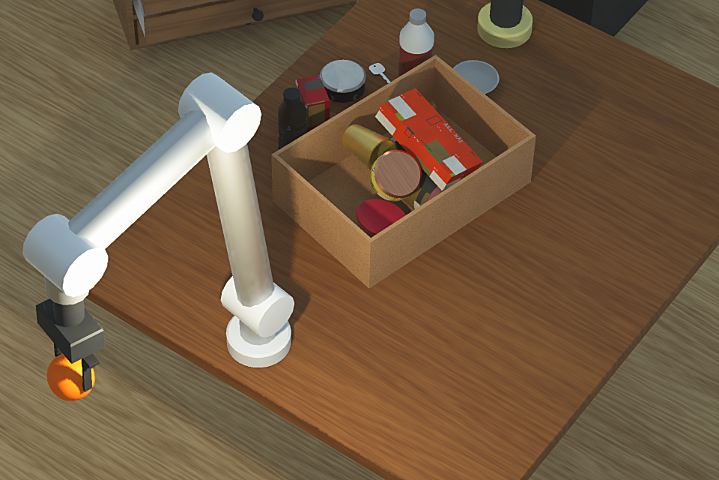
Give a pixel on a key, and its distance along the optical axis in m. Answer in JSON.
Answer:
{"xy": [378, 70], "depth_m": 3.955}

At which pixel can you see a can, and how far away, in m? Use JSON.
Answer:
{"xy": [344, 80], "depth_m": 3.893}

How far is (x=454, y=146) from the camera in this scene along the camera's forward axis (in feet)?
12.030

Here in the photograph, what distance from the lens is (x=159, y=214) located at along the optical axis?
12.210ft

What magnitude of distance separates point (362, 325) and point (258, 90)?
1514mm

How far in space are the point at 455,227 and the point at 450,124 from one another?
0.256 m

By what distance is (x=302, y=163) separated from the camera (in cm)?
372.4

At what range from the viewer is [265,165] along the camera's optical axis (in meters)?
3.801

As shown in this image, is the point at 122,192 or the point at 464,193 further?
the point at 464,193

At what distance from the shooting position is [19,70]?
5007mm

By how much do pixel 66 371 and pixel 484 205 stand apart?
914 mm

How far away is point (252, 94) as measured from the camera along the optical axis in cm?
496.8

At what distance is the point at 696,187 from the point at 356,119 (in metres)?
0.616

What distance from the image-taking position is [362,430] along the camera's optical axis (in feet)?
11.242

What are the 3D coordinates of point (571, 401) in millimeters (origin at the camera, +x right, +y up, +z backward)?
(345, -263, -3470)

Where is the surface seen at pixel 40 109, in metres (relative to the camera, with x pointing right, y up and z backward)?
(-0.740, 0.303, -4.927)

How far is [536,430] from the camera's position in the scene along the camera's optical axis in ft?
11.258

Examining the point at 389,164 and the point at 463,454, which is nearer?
the point at 463,454

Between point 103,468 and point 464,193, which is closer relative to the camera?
point 464,193
